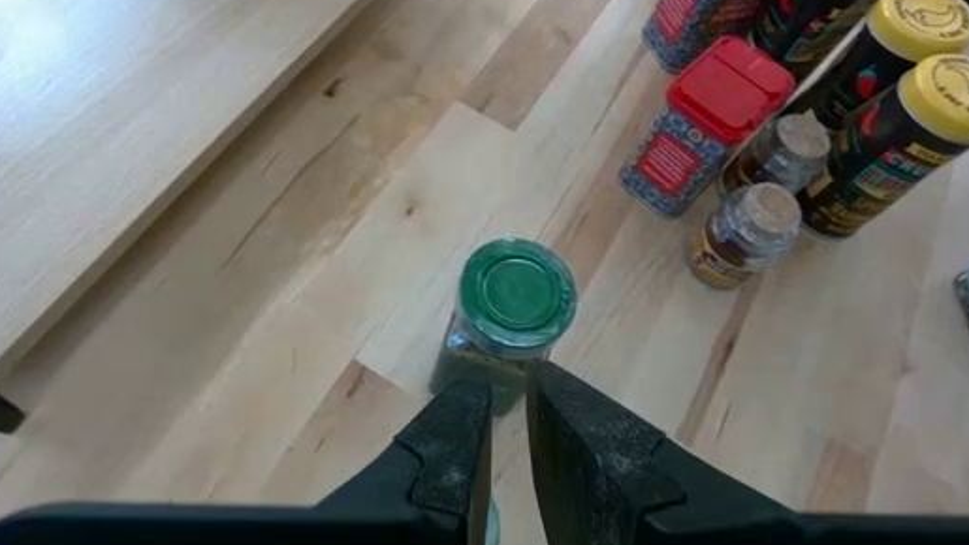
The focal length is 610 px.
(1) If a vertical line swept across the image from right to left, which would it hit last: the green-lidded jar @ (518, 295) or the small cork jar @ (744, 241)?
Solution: the green-lidded jar
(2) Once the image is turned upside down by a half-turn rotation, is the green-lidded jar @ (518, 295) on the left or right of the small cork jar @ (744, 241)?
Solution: right
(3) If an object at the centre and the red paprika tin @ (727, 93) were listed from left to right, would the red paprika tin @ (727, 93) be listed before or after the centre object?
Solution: after
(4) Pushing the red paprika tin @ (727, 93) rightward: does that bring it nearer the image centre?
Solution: no
